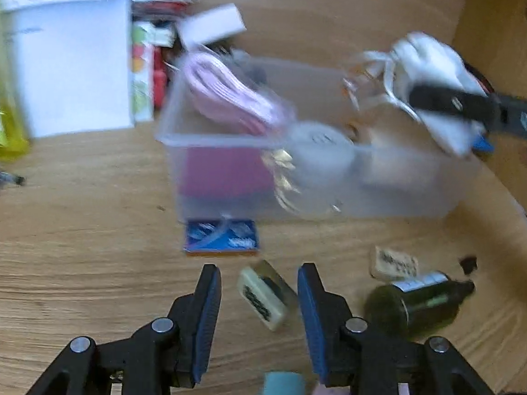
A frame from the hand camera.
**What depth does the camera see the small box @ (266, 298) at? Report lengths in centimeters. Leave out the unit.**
15

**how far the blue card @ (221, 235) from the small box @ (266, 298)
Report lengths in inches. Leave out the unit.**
2

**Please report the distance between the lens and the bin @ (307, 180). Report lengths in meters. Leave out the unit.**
0.18

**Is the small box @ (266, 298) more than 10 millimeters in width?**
Yes

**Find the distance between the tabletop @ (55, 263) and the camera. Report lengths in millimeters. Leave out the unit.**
149

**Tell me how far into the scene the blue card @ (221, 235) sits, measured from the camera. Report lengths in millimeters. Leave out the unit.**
185

